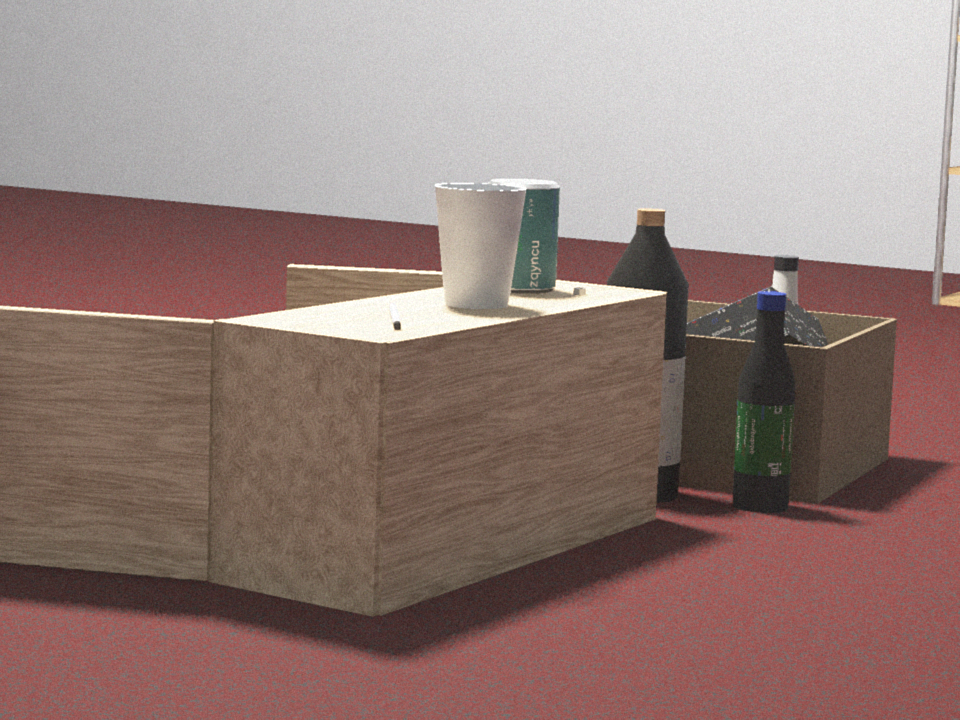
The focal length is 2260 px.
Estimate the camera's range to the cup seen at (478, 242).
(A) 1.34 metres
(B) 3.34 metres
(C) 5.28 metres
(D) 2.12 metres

(D) 2.12 metres

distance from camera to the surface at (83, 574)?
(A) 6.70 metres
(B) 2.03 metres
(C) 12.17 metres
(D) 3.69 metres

(B) 2.03 metres

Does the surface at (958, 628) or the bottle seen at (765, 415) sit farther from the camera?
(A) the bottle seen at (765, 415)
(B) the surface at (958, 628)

(A) the bottle seen at (765, 415)

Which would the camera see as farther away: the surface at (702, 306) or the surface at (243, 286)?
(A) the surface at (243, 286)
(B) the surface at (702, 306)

(A) the surface at (243, 286)

